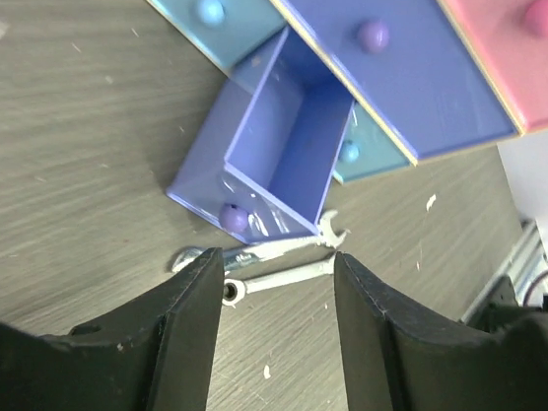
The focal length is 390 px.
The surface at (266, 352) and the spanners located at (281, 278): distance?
Approx. 2.2 inches.
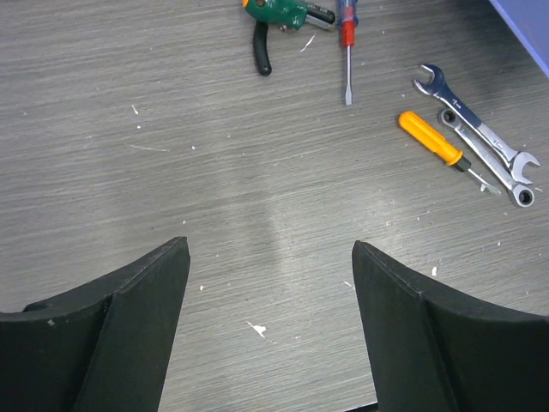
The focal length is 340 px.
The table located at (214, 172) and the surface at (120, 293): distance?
Approx. 10.0 inches.
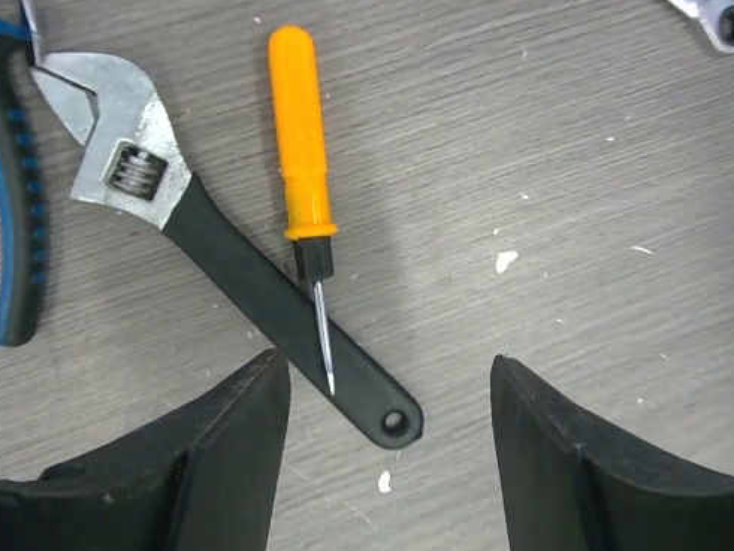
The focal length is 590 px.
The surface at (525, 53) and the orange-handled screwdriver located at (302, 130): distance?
Approx. 3.8 inches.
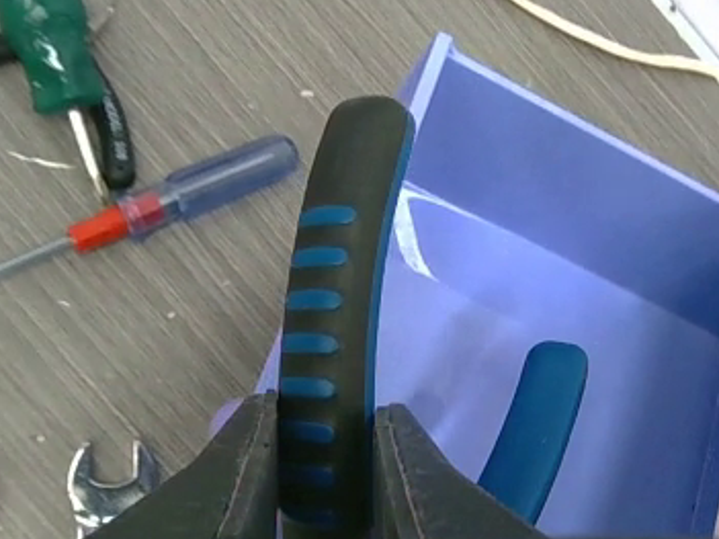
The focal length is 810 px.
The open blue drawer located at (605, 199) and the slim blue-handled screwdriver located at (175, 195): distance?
Approx. 6.7 inches.
